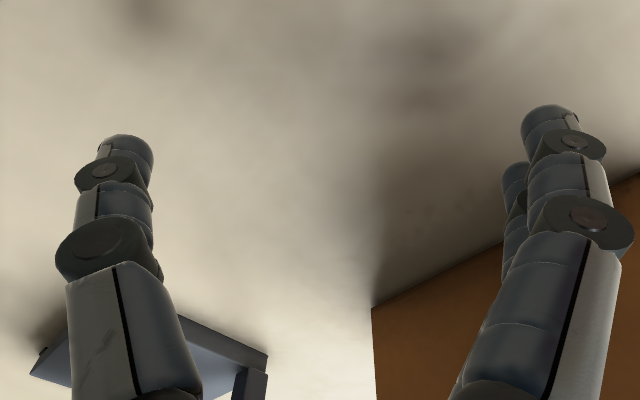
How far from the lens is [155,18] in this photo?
0.144 meters

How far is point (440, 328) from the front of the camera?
0.213 m

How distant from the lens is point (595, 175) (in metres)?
0.079

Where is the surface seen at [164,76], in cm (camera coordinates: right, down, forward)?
(-6.6, -5.3, 15.9)

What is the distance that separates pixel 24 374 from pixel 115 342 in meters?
0.430

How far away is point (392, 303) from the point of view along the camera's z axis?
25.2 centimetres

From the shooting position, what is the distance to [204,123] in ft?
0.568

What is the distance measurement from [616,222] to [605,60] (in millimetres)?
115

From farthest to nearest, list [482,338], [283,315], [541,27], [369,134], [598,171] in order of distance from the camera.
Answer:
[283,315] → [369,134] → [541,27] → [598,171] → [482,338]

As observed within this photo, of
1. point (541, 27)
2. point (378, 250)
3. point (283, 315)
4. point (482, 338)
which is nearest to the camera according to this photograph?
point (482, 338)

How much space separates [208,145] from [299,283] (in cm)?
11.6

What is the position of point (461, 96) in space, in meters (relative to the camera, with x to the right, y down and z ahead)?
(0.060, -0.044, 0.159)

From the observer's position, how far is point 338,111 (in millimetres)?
166

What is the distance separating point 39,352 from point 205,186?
277 mm

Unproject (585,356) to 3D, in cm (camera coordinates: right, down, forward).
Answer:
(3.5, 2.1, 5.0)

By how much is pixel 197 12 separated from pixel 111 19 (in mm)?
35

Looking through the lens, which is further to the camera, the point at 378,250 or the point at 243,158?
the point at 378,250

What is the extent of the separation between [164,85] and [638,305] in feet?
0.713

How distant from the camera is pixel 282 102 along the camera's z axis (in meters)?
0.165

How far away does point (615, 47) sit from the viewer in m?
0.143

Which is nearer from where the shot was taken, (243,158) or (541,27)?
(541,27)

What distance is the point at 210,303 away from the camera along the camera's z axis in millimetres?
272

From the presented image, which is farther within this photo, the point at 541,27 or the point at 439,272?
the point at 439,272
